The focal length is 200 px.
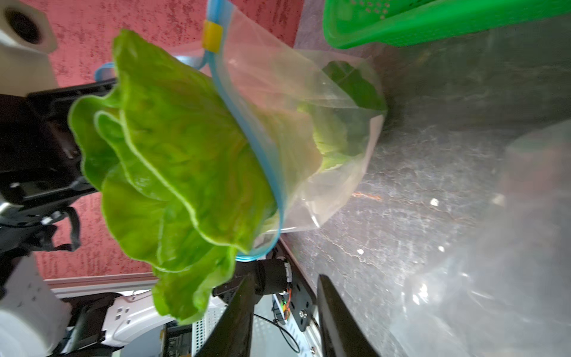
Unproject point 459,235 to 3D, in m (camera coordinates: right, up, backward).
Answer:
(0.171, -0.055, -0.192)

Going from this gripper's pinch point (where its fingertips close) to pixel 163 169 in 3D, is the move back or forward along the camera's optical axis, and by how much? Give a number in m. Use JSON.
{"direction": "back", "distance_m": 0.018}

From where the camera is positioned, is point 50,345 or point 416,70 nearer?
point 416,70

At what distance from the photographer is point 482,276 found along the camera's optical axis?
0.175 meters

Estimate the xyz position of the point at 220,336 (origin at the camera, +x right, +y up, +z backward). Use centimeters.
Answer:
(-1.9, -4.7, -6.2)

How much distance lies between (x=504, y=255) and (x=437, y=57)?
0.198 m

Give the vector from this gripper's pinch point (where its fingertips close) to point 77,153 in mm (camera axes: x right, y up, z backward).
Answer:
(-144, 64, -45)

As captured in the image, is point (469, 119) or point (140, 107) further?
point (469, 119)

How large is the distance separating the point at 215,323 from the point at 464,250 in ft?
2.104

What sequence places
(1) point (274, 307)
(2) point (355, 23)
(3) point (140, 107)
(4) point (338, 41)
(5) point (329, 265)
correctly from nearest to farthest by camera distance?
(3) point (140, 107)
(4) point (338, 41)
(2) point (355, 23)
(5) point (329, 265)
(1) point (274, 307)

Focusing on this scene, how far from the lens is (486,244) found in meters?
0.175

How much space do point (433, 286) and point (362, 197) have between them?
12.4 centimetres

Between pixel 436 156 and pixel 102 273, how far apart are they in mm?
839

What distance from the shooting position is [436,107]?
22.4 cm

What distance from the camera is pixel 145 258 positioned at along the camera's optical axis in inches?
3.75

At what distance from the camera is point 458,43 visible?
0.694 ft

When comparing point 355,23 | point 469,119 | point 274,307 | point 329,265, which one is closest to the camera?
point 469,119

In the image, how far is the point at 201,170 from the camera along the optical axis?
8.6 centimetres

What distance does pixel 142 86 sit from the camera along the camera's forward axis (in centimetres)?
7.9

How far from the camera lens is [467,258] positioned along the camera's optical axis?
185 mm

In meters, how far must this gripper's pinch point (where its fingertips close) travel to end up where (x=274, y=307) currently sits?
0.432

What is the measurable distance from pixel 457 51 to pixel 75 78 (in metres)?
0.681

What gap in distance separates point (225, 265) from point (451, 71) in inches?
11.03

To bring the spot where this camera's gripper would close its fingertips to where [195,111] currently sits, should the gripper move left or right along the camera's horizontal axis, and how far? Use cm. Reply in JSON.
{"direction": "left", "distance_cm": 4.0}

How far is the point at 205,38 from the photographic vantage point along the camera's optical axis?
0.104m

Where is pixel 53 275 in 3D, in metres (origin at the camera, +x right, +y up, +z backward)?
(-0.619, -0.256, -0.541)

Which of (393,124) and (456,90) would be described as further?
(393,124)
